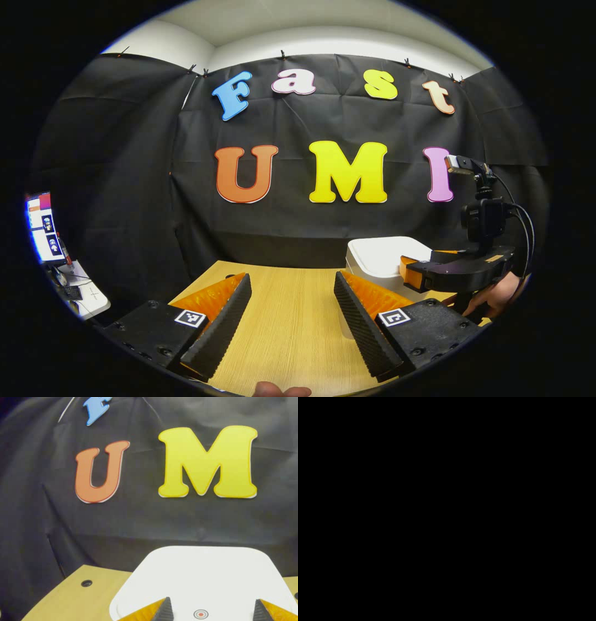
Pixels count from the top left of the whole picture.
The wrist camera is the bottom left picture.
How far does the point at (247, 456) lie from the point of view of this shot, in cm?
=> That's 47.8 centimeters.
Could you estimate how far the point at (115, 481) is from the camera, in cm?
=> It's roughly 70.1 centimeters from the lens.
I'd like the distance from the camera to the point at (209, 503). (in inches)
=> 21.5 inches.
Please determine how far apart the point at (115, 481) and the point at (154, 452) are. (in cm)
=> It's about 20.5 centimeters.
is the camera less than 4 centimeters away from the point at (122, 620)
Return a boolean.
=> False
